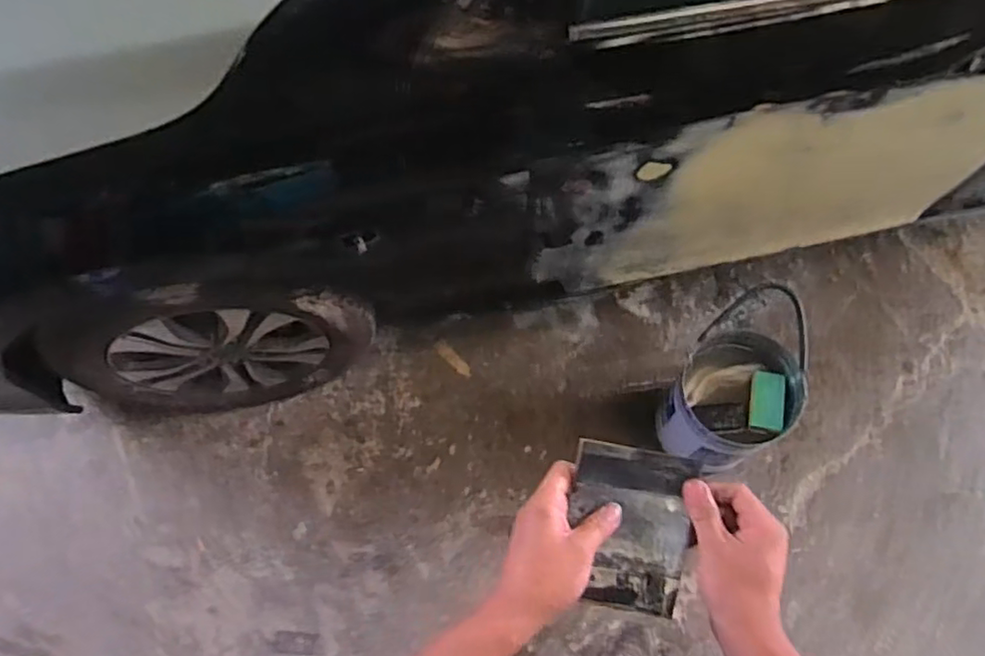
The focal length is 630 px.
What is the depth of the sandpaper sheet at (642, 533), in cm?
54.5
